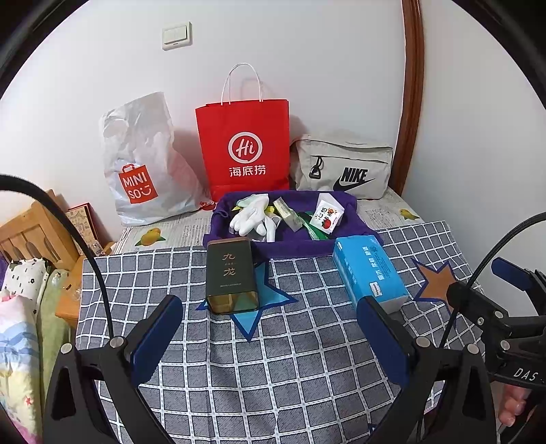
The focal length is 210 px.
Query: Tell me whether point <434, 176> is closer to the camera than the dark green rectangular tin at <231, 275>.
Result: No.
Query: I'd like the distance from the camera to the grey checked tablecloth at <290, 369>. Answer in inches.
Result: 10.2 inches, roughly.
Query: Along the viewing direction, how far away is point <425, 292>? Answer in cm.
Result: About 33.6 centimetres from the camera.
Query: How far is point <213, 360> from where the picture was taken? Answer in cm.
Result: 26.4 centimetres.
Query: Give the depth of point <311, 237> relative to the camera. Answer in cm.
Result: Somewhere near 45.9 centimetres.
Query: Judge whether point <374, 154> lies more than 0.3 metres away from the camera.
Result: Yes.
